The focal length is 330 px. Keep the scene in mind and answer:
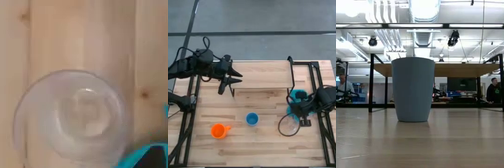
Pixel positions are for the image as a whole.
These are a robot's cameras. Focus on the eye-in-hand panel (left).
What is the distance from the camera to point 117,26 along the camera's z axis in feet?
0.923

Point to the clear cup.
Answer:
[75, 127]

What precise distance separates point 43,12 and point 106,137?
119mm

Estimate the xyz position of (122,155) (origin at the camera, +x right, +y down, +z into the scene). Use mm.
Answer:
(34, 63, 285)

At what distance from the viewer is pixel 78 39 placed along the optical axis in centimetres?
28.6

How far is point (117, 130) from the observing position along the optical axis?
28.5 centimetres

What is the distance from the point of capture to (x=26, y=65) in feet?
0.962

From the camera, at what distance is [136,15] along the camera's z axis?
279mm

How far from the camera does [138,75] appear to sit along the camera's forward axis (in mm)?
280

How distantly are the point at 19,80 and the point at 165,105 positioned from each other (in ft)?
0.417

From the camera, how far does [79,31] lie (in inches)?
11.26

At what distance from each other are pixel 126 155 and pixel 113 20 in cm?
11.8

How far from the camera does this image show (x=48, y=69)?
29.1 centimetres

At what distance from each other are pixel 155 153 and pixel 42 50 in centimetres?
20.9

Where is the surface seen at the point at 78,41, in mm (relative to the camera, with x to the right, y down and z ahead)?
(-3, -36, 286)
